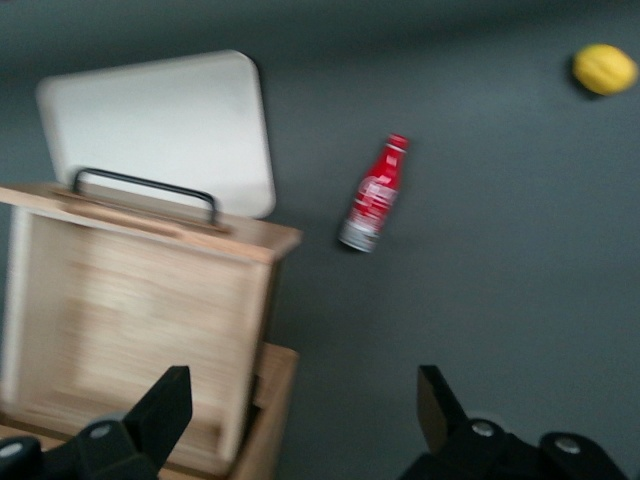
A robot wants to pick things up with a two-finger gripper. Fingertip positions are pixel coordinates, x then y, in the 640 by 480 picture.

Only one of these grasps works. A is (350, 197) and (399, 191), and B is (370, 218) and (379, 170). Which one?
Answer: A

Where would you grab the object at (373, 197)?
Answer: [[355, 183], [396, 200]]

